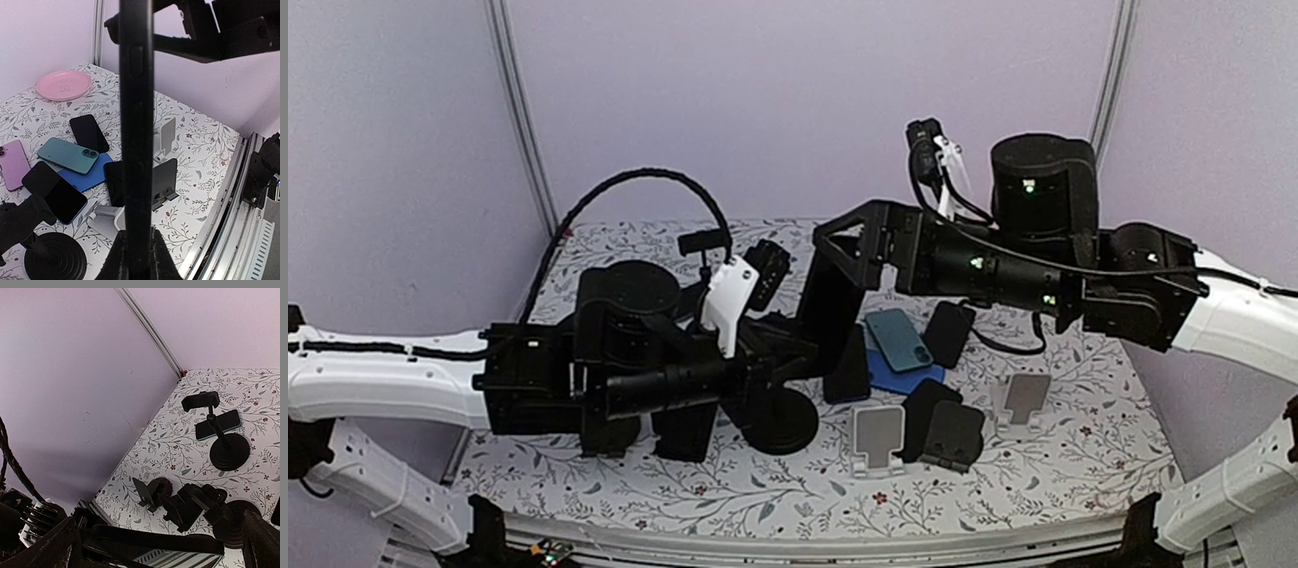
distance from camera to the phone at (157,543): 8 centimeters
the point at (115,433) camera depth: 81 centimeters
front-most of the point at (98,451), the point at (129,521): The point at (129,521)
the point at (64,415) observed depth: 67 centimeters
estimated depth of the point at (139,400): 85 centimeters
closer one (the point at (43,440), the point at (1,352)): The point at (1,352)
